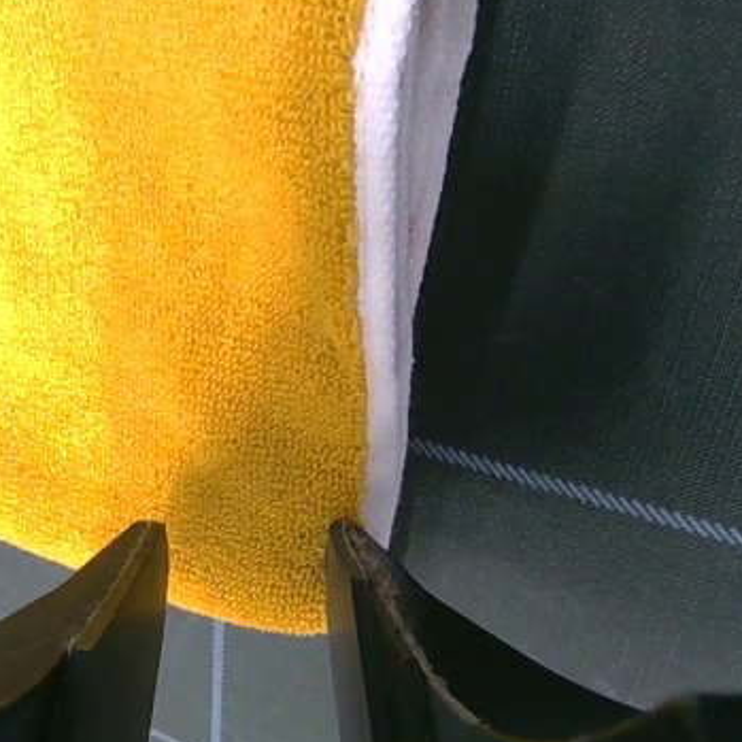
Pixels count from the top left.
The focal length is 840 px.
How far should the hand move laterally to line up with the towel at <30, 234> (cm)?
3.8 centimetres left
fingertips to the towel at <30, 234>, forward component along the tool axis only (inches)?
1.7 inches
